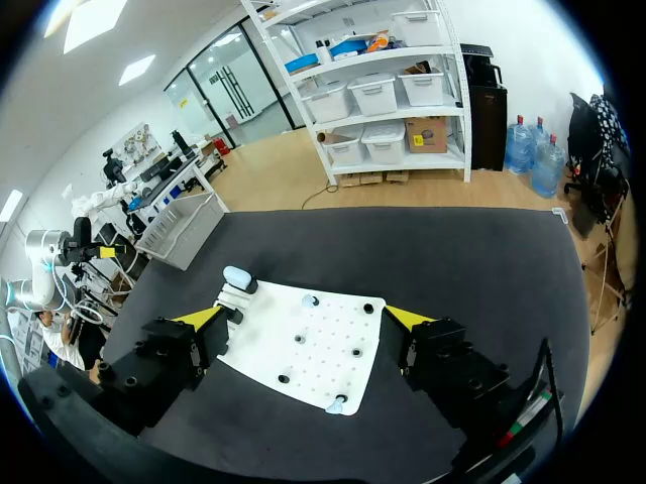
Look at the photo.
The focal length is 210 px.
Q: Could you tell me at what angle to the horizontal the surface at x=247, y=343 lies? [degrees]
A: 1
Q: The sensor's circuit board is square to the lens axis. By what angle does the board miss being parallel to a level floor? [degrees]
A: 45
